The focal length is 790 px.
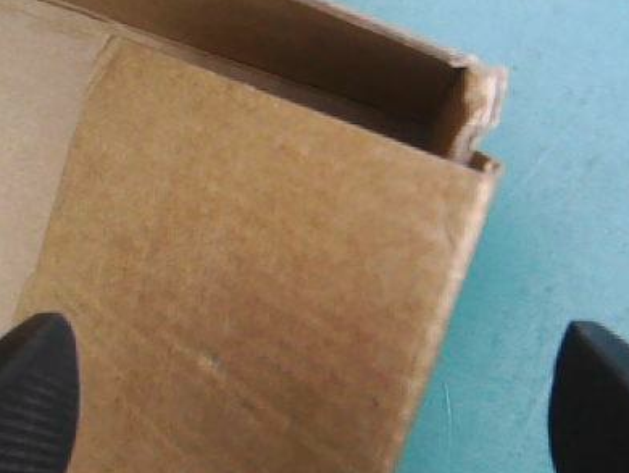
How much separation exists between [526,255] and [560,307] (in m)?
0.017

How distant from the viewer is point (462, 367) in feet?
0.762

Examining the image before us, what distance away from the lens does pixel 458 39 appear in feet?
0.713

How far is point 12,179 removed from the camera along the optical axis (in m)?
0.233

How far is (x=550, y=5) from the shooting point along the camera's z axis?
21.4 cm

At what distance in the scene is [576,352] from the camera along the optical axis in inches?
4.49

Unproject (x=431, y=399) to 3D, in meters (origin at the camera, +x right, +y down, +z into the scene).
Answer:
(0.033, 0.046, 0.235)

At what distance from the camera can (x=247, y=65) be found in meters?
0.221

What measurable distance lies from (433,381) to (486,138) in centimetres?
7.1

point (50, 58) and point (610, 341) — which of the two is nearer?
point (610, 341)

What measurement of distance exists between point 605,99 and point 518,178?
31mm

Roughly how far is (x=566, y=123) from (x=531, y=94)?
0.49 inches

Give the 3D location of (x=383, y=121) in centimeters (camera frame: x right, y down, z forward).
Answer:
(1.9, -3.2, 22.0)

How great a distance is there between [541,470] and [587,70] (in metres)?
0.113

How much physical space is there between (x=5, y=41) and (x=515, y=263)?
0.159 m

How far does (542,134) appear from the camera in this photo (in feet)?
0.720

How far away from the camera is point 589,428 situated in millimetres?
111

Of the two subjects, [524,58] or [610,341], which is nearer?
[610,341]

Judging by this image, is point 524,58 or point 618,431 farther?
point 524,58

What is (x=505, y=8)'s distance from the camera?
215 mm

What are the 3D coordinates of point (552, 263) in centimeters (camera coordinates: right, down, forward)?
(6.6, 0.7, 22.5)
